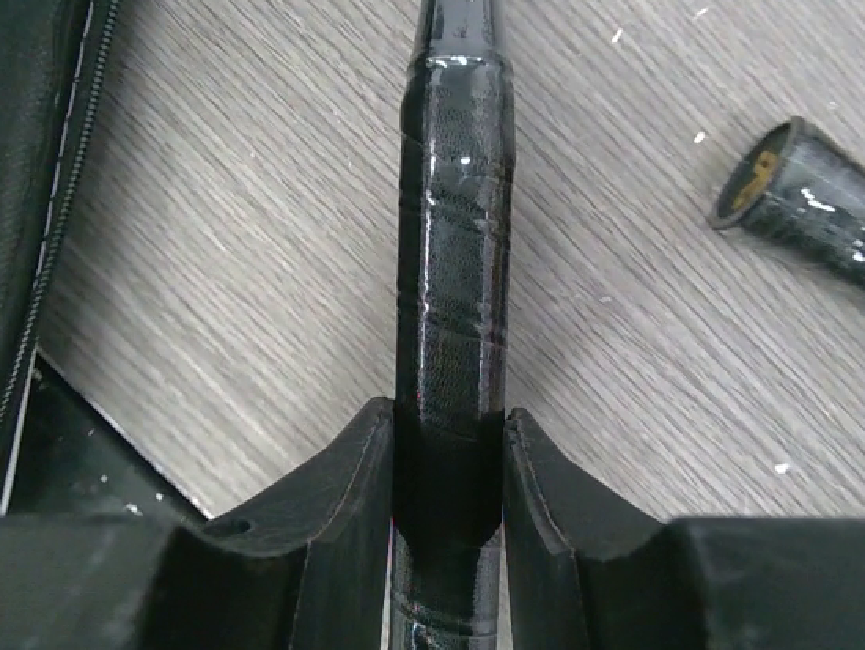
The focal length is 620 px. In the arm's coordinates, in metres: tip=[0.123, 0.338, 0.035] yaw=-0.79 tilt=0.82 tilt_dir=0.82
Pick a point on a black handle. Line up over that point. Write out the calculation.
Black handle: at (801, 194)
Spot straight below the gripper: (448, 421)
Gap right in the picture ≈ 0.080 m
Gap up in the picture ≈ 0.054 m
Picture right, in the arm's axes = (cos(yaw), sin(yaw)) = (cos(-0.79), sin(-0.79)) = (0.704, -0.710)
Picture up, in the arm's axes = (-sin(yaw), cos(yaw)) = (0.710, 0.704)
Move = gap right × picture right + gap up × picture up = 0.080 × (0.704, -0.710) + 0.054 × (0.710, 0.704) = (0.095, -0.019) m
New position = tip + move = (0.123, 0.338) + (0.095, -0.019) = (0.218, 0.319) m
Length of the move = √(0.095² + (-0.019)²) = 0.097 m
Lined up before the move (within 0.02 m)? 0.097 ≥ 0.02, so no
